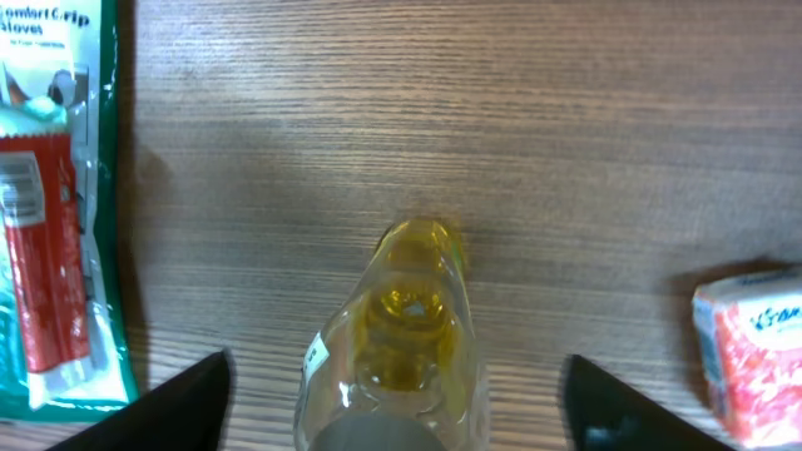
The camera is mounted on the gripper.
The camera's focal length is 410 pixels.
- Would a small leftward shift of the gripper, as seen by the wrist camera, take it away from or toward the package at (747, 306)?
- Away from.
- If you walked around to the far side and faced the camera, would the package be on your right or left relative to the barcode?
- Left.
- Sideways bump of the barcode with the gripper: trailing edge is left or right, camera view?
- Right.
